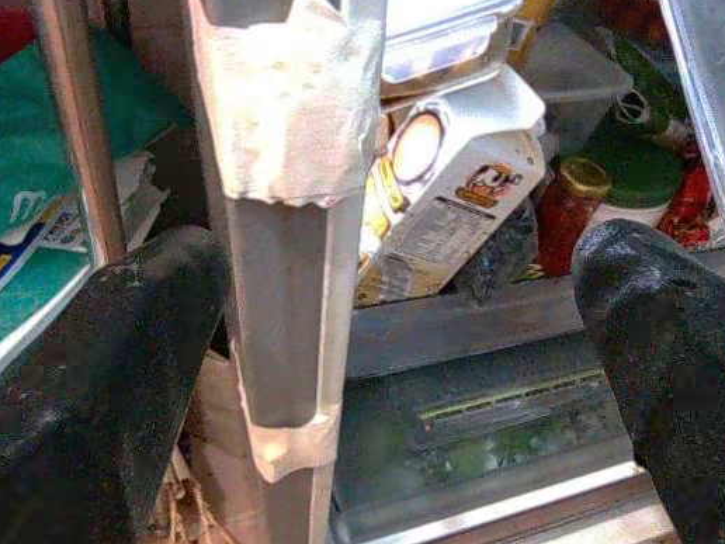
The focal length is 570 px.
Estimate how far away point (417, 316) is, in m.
0.41
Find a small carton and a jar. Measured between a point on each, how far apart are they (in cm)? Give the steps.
Small carton: pixel (460, 163), depth ≈ 32.4 cm
Jar: pixel (572, 198), depth ≈ 39.1 cm
Offset across the image ≈ 9.0 cm
Depth offset = 39.1 - 32.4 = 6.7 cm
Straight-line distance = sqrt(offset across the image^2 + depth offset^2) = sqrt(9.0^2 + 6.7^2) = 11.2 cm
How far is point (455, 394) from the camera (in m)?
0.47
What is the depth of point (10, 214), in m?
0.38
